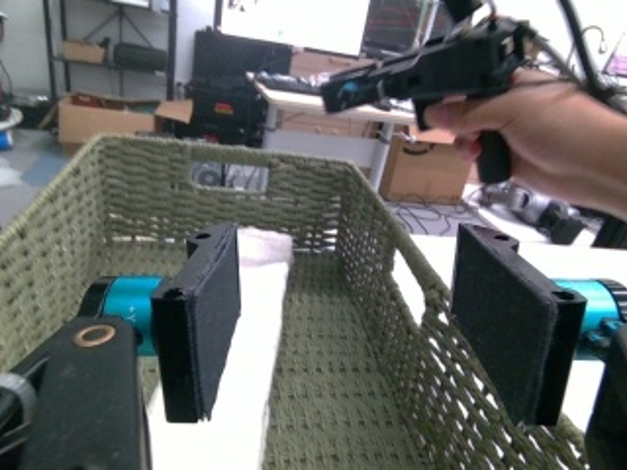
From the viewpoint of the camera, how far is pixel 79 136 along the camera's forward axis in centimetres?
232.1

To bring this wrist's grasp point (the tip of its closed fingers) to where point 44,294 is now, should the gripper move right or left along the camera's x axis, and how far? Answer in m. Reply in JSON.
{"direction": "left", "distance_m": 0.185}

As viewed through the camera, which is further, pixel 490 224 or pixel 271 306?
pixel 490 224

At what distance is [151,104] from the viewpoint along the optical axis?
2.66 m

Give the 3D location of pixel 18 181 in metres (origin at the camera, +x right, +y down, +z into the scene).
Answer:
(-1.430, -0.261, 2.007)

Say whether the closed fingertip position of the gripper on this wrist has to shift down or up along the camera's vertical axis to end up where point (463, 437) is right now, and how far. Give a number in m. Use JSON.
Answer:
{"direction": "down", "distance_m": 0.104}

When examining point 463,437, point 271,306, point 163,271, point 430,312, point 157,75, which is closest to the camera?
point 463,437

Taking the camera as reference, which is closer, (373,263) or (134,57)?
(373,263)

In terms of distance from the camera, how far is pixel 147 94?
9.740 ft

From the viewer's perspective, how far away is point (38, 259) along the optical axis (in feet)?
0.85

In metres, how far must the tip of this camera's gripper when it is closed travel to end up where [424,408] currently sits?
0.20

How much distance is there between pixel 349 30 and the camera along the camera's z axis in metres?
1.68

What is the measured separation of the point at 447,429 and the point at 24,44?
3339 mm

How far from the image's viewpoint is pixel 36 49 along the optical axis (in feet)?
8.75

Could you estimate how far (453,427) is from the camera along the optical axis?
0.24 m

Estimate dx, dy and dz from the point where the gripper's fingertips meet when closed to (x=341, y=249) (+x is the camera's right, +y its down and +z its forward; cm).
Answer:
(2.2, 1.0, 35.1)

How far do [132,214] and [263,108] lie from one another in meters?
2.34

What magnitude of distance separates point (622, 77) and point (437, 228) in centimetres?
235.6

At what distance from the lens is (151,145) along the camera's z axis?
1.357ft

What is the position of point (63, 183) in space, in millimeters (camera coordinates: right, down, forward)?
(-180, -37, 300)

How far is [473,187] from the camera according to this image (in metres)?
2.96

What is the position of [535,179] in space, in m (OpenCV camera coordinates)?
(0.155, -0.039, 0.298)

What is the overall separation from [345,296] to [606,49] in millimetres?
4011

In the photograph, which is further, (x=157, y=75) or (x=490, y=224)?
(x=157, y=75)

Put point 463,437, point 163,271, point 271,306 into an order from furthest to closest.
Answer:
point 163,271, point 271,306, point 463,437

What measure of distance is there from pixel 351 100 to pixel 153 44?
2886 millimetres

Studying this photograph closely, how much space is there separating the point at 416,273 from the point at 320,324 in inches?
5.03
